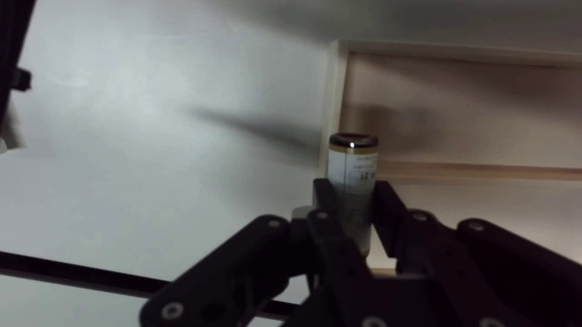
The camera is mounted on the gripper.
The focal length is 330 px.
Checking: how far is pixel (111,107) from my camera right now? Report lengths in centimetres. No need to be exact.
Relative to the camera, pixel (111,107) sits at a depth of 22 centimetres.

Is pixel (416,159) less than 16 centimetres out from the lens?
no

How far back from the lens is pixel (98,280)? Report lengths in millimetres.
In this image, the depth of pixel (98,280) is roughly 253 millimetres.

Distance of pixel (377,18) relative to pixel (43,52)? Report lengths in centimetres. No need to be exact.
Pixel (43,52) and pixel (377,18) are 21 centimetres apart.

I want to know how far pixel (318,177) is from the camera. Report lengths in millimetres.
Pixel (318,177) has a depth from the camera of 246 millimetres.

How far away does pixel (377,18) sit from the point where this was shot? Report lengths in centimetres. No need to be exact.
From the lens, pixel (377,18) is about 22 centimetres away.

